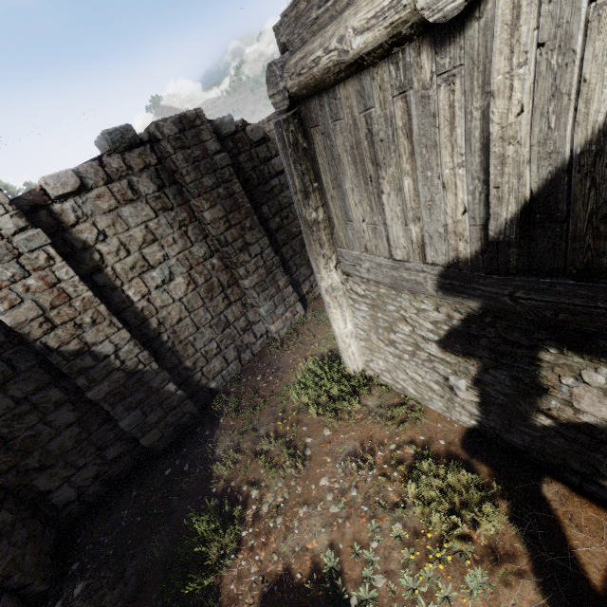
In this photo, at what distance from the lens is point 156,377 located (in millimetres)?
6930

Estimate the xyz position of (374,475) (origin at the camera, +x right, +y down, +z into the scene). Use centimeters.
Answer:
(110, 267, 471)

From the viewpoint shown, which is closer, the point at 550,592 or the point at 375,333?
the point at 550,592

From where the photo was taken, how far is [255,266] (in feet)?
27.8

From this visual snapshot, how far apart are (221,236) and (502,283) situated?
6.43 m

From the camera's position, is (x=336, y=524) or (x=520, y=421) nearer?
(x=520, y=421)

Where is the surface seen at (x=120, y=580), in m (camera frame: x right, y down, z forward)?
(-2.97, 4.51, 4.93)

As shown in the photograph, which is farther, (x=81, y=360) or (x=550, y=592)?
(x=81, y=360)

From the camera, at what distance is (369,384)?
6055mm

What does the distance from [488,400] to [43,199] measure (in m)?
8.07

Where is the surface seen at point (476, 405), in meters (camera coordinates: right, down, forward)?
(2.39, 1.41, 4.18)

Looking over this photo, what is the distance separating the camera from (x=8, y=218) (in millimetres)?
5059

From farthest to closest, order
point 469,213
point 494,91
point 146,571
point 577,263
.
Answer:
point 146,571 → point 469,213 → point 577,263 → point 494,91

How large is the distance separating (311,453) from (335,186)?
455 cm

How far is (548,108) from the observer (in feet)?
6.56

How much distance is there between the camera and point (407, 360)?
4977 millimetres

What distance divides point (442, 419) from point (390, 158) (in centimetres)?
410

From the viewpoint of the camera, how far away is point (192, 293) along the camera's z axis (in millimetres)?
7711

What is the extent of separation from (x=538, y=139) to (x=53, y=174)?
730cm

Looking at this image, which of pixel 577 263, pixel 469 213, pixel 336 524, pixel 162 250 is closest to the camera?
pixel 577 263

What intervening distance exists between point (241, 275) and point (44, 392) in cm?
479

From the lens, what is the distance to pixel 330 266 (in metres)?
5.04

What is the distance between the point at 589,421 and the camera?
2.88 meters
